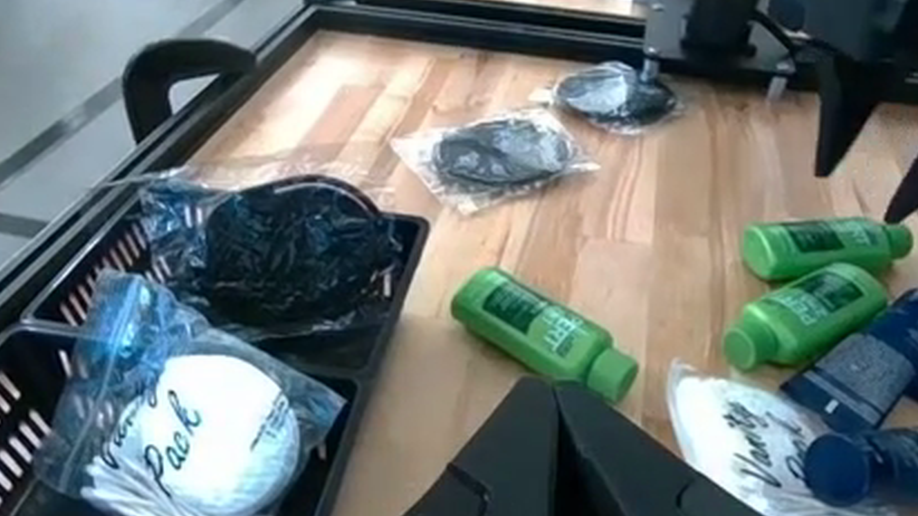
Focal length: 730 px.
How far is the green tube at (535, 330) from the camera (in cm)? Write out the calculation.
Physical span ~ 10.1 cm
Endpoints: (461, 288), (630, 384)
Apparent span = sqrt((630 - 461)**2 + (384 - 288)**2) = 194 px
Depth = focal length * physical span / apparent span = 730 * 10.1 / 194 = 38.0 cm
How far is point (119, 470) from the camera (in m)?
0.29
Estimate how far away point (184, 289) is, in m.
0.35
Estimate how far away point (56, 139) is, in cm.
237.4
